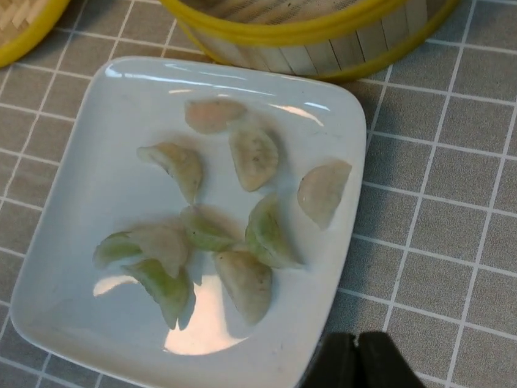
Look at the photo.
From one position equally far from both, which of the pale white dumpling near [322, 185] or the glossy white square plate near [85, 314] would still fit entirely in the frame at a tighter zoom?
=> The pale white dumpling
Would a sleeve tailored to the pale white dumpling be too loose on the glossy white square plate near [85, 314]?
=> No
